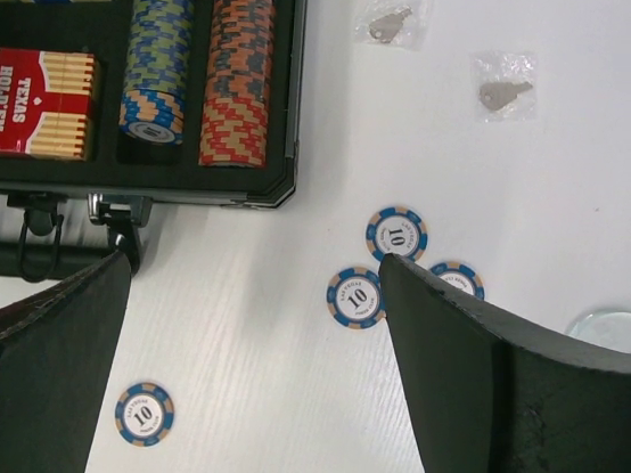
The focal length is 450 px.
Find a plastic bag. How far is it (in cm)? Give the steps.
Position in the image: (502, 76)
Edge pixels: (504, 52), (504, 120)
Size in the image = 120 - 52 = 68 px
True size ≈ 4.9 cm
Distance = focal length · true size / size in the image = 450 · 4.9 / 68 = 32.4 cm
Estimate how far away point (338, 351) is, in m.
0.291
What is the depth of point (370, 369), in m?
0.287
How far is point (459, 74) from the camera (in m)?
0.310
